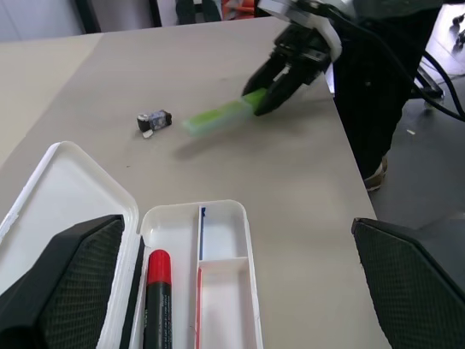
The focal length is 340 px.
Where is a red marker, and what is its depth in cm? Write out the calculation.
Pixel: (155, 326)
Edge pixels: (144, 329), (171, 329)
Size in pixels = 171 − 144 = 27 px
True size ≈ 1.7 cm
Depth = focal length × true size / size in pixels = 340 × 1.7 / 27 = 21.4 cm
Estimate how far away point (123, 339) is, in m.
0.21
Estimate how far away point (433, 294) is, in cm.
6.7
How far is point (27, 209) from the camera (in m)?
0.18
